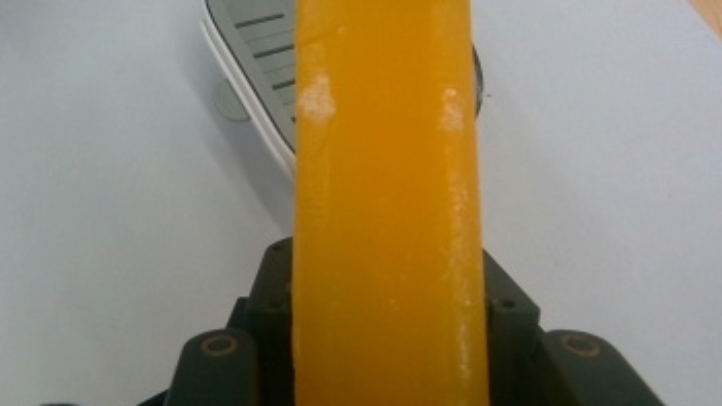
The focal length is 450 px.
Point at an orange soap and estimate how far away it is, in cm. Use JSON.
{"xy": [386, 291], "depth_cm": 7.0}
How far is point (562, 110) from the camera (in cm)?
23.1
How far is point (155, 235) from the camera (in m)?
0.211
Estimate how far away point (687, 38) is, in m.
0.242
